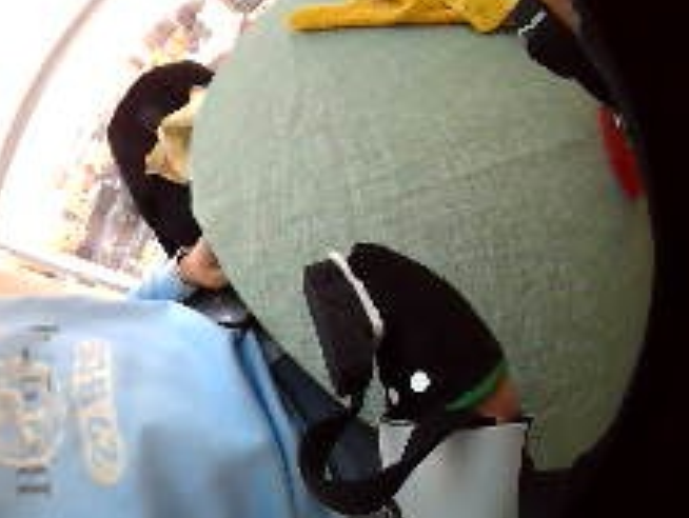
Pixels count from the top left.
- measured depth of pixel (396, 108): 174 mm
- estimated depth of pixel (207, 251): 280 mm
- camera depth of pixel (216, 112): 291 mm
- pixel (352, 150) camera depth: 179 mm
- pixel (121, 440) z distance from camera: 94 mm
